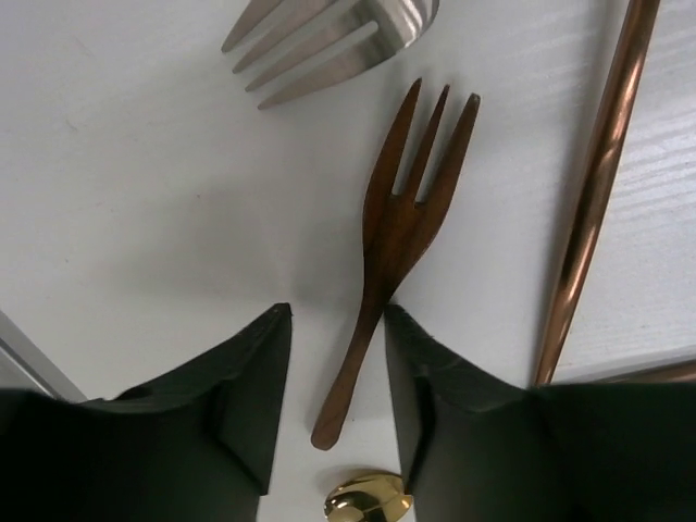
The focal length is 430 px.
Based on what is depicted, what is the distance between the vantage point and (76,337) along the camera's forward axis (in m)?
0.193

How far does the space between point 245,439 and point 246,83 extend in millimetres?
88

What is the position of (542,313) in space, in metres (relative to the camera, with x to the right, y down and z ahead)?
(0.061, 0.015, 0.135)

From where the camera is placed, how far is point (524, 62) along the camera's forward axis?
0.319 ft

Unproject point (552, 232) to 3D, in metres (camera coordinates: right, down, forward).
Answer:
(0.056, -0.010, 0.118)

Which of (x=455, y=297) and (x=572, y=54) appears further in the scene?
(x=455, y=297)

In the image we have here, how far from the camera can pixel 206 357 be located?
9.6 cm

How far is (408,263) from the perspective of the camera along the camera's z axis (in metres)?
0.133

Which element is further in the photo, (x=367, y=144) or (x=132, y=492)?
(x=367, y=144)

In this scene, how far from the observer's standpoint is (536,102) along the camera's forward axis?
0.102 meters

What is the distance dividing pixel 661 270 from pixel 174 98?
0.479 ft

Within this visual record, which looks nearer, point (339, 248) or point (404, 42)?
point (404, 42)

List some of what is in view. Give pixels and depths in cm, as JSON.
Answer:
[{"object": "dark brown fork", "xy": [405, 223], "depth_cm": 12.5}, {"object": "copper handle", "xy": [598, 185], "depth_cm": 10.5}, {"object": "silver fork", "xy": [326, 33], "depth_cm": 9.9}, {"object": "gold spoon bowl", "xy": [364, 502], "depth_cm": 20.4}]

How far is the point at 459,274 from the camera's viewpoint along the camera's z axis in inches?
5.23

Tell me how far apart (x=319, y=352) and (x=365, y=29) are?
0.371 feet

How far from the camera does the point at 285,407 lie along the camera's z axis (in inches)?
7.50

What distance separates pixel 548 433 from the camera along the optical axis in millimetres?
33

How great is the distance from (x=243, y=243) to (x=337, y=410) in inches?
3.30
